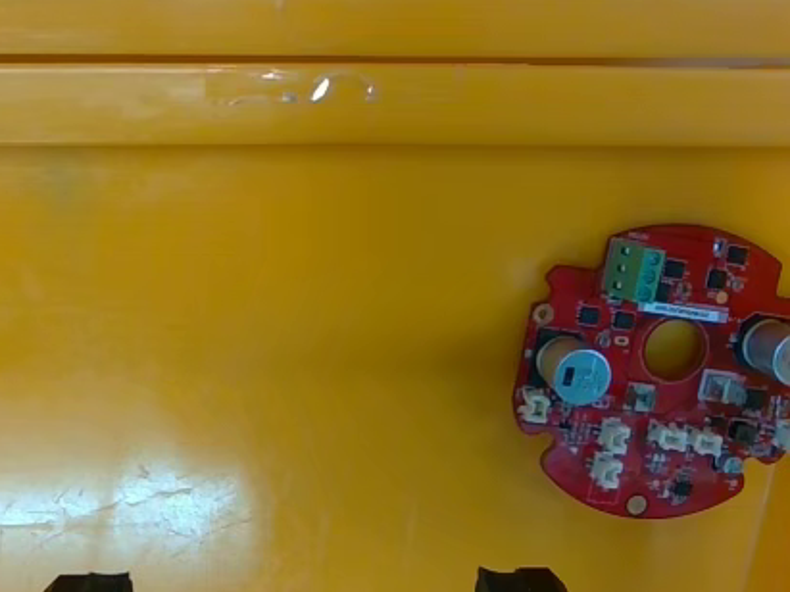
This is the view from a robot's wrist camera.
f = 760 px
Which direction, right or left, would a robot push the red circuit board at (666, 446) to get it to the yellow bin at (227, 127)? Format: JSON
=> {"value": "left"}
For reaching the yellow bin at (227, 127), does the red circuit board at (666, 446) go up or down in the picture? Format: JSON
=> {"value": "up"}
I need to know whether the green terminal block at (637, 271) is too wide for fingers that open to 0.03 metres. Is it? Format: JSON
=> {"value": false}
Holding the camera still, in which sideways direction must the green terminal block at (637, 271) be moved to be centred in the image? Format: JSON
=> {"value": "left"}
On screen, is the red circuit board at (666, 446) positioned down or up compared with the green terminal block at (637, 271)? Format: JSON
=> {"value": "down"}
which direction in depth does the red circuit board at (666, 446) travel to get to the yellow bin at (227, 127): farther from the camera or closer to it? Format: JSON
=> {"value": "closer"}
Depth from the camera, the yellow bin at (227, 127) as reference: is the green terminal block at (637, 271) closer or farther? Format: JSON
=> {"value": "farther"}
